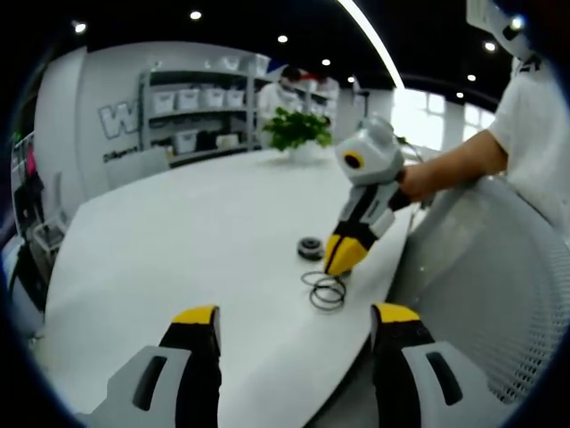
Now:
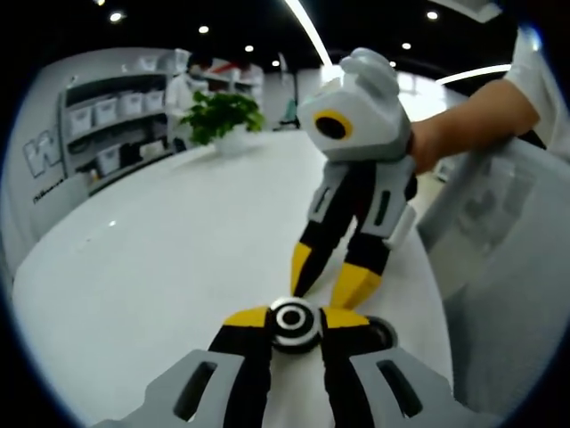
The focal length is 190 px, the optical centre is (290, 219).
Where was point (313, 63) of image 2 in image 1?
[386, 84]
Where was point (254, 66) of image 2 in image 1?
[330, 80]
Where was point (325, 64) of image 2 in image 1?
[397, 87]
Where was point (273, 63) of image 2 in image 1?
[349, 79]
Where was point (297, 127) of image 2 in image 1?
hidden
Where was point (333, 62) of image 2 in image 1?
[405, 86]
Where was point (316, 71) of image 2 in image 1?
[388, 93]
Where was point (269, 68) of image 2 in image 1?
[344, 83]
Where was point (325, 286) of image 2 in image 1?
hidden
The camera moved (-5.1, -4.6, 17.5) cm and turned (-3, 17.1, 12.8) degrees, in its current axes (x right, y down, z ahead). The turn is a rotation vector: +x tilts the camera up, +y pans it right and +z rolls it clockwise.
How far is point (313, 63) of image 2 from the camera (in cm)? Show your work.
In image 1: (386, 84)
Lens distortion: too large to triangulate
Depth by eye: about 371.6 cm
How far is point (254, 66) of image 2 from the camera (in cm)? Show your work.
In image 1: (330, 80)
Lens distortion: too large to triangulate
Depth by eye: about 320.4 cm
